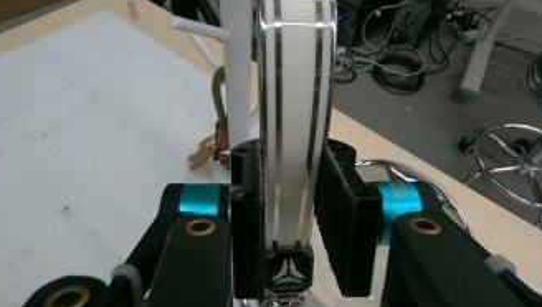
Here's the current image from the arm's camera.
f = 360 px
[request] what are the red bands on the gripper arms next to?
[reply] the bands are bright blue, not red; they're next to the black jaws
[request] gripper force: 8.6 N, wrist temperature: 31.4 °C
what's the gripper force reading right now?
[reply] 8.6 N
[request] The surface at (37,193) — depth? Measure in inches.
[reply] ~14.3 inches
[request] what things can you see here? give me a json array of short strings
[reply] ["black gripper jaws", "white strip with shiny silver edges", "green loop with a brown piece", "white upright post", "round shiny metal object", "table with a white surface", "tangled cables", "chrome stool base"]
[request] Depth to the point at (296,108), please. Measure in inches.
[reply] ~3.3 inches
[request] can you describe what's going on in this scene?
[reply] a black two-jaw gripper with bright blue bands is closed around a white strip with shiny silver edges, over a wooden table with a white sheet on it. a green loop with a brown piece hangs near a white post behind it. on the floor in the background there are tangled cables and the chrome base of a stool.
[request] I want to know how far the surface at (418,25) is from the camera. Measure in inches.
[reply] ~60.2 inches
